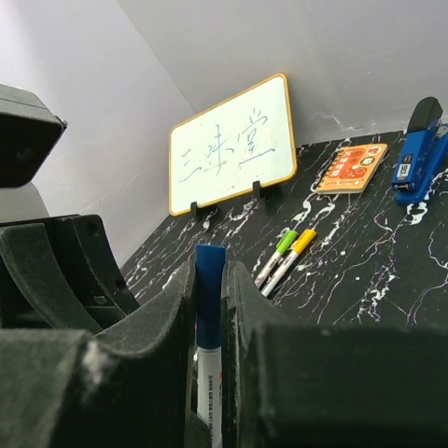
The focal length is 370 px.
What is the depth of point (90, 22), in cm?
75.2
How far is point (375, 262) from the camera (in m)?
0.407
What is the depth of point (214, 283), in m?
0.138
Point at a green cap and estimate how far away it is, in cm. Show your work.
Position in the image: (291, 235)
Edges: (278, 252), (294, 230)
Size in the image = sqrt((294 - 278)**2 + (252 - 230)**2) = 27 px
True size ~ 4.0 cm
Distance = focal length * true size / size in the image = 370 * 4.0 / 27 = 54.8 cm
